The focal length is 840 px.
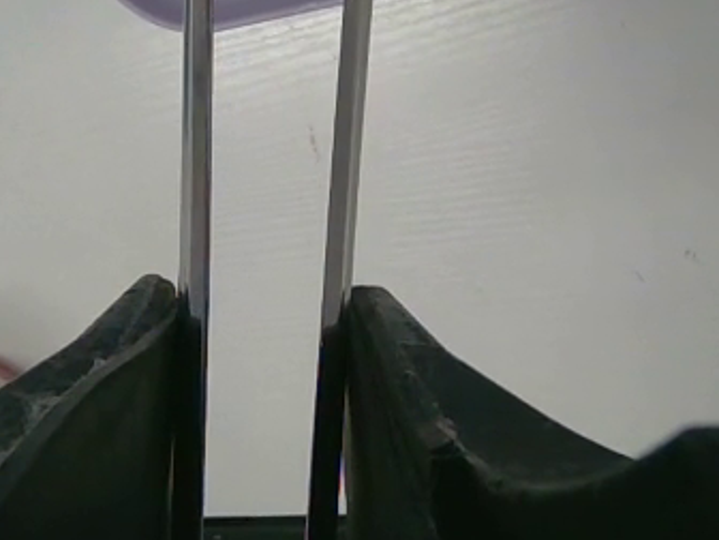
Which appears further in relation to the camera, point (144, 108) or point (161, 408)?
point (144, 108)

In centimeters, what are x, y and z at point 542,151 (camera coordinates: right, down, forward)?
(6.1, -4.0, 28.7)

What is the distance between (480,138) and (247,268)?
0.372ft

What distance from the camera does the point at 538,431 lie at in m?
0.08

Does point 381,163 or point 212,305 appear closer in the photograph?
point 381,163

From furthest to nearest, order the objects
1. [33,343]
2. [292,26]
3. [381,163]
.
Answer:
[33,343] > [381,163] > [292,26]

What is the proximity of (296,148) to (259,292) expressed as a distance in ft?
0.24

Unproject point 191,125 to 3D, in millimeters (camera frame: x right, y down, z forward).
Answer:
(-60, -52, 293)

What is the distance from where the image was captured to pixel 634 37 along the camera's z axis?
0.840 feet

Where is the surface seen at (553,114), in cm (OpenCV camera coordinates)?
(6.3, -5.1, 27.7)

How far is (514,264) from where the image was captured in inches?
12.58

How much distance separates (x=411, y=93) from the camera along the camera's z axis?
0.28 m

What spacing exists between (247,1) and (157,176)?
8.8 centimetres

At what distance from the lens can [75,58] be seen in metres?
0.29

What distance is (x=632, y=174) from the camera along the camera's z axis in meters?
0.29

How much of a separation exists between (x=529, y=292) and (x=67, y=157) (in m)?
0.19

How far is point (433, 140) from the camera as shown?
0.29 m

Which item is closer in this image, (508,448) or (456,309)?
(508,448)

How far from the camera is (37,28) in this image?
0.941 feet

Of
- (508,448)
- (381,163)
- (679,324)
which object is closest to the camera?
(508,448)

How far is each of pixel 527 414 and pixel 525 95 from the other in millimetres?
205

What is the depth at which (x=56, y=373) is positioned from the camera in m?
0.10
